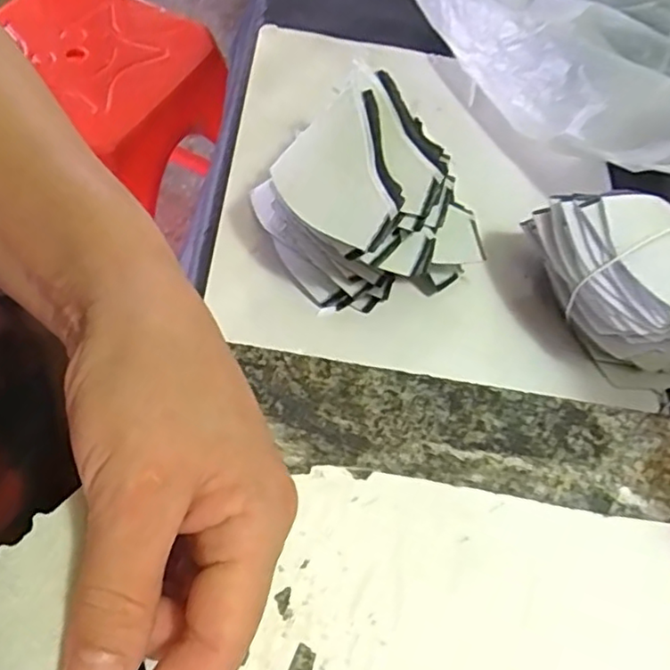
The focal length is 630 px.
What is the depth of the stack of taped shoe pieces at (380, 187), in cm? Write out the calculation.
Endpoints: (316, 116), (443, 288)
Physical size ≈ 12.2 cm
Size in pixels = √((443 - 316)² + (288 - 116)²) = 214 px
Depth = focal length × physical size / size in pixels = 630 × 12.2 / 214 = 35.9 cm
